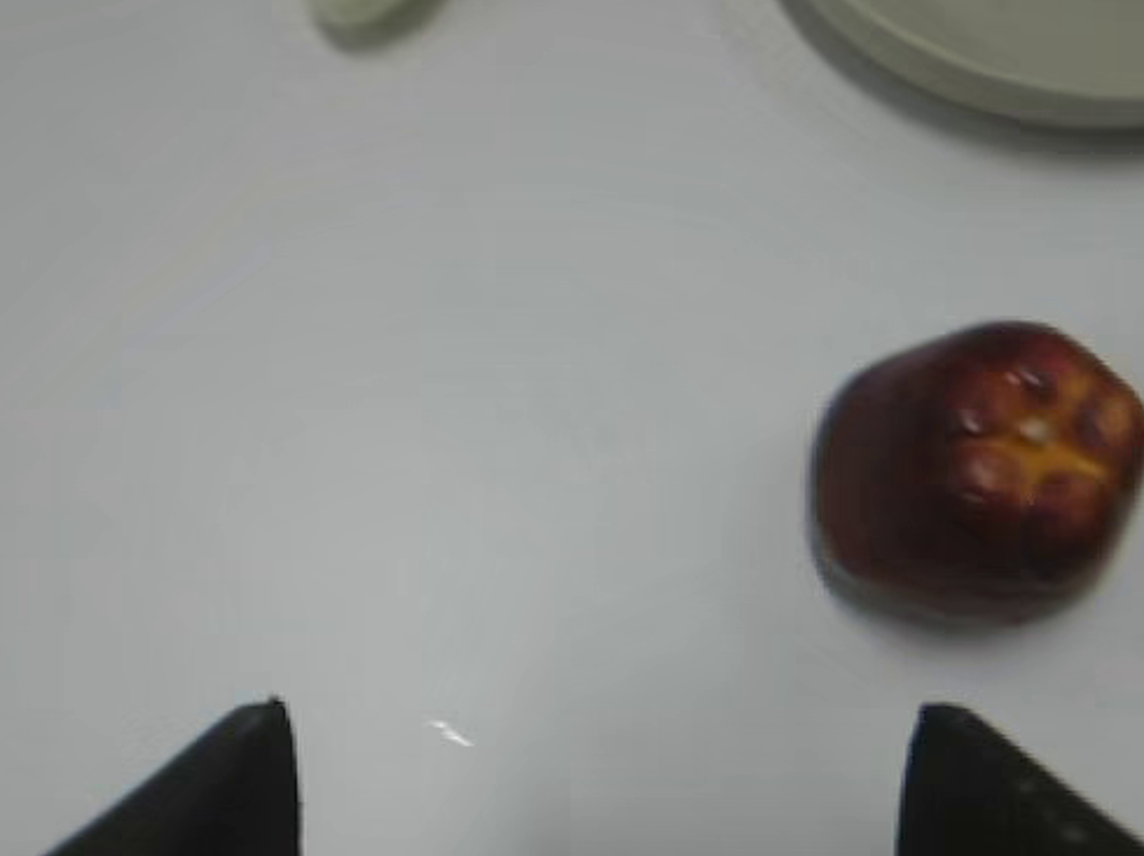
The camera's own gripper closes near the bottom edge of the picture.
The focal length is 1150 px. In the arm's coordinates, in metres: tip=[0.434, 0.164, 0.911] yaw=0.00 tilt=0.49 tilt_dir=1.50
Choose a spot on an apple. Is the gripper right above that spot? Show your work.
Apple: pixel (981, 466)
Where the gripper would land: (562, 719)
Offset right in the picture ≈ 0.072 m
Offset up in the picture ≈ 0.049 m
Picture right, in the arm's axes = (cos(yaw), sin(yaw)) = (cos(0.00), sin(0.00)) = (1.000, 0.000)
Picture up, in the arm's axes = (-sin(yaw), cos(yaw)) = (0.000, 1.000)
Move = offset right × picture right + offset up × picture up = 0.072 × (1.000, 0.000) + 0.049 × (0.000, 1.000) = (0.072, 0.049) m
Target = tip + move = (0.434, 0.164) + (0.072, 0.049) = (0.506, 0.213) m
Distance to move = √(0.072² + 0.049²) = 0.087 m
Lined up (within 0.02 m)? 0.087 ≥ 0.02, so no
